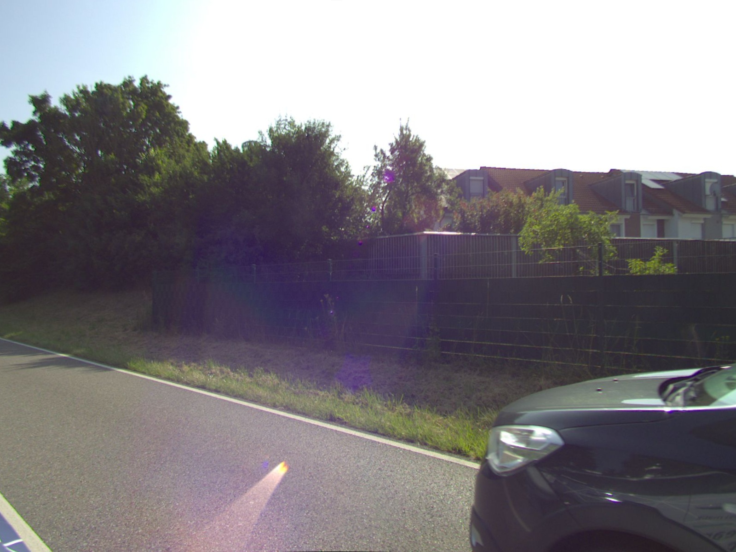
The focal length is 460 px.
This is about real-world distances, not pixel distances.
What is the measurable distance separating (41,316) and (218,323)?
1740cm

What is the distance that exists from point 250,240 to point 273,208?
5.51 feet

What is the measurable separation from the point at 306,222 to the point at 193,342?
7.58m

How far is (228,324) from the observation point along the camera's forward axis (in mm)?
11498

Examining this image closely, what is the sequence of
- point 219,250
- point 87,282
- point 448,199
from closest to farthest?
point 219,250, point 448,199, point 87,282

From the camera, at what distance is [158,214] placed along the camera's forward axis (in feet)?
63.9

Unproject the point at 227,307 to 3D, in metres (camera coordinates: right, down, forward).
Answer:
(-3.63, 0.78, 11.62)

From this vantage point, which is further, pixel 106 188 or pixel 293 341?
pixel 106 188

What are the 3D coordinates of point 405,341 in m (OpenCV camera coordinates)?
(0.67, 1.14, 8.30)

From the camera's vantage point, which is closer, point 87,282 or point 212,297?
point 212,297

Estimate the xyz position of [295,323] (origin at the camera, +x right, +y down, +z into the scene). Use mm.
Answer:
(-1563, 988, 9807)

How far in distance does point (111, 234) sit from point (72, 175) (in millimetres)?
10434

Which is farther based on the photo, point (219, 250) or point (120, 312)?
point (120, 312)

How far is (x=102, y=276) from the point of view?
21532 mm

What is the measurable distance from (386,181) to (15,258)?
26416 mm

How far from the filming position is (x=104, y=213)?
21.4 metres

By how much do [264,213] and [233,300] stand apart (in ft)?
20.4

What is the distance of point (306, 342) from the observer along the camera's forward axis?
9.55 metres

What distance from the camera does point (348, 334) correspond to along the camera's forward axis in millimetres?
9045

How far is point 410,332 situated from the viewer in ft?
27.0

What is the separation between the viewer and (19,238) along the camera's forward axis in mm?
29319

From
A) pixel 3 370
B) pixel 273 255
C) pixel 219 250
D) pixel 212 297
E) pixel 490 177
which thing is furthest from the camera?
pixel 490 177

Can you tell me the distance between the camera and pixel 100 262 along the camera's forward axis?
2066 cm
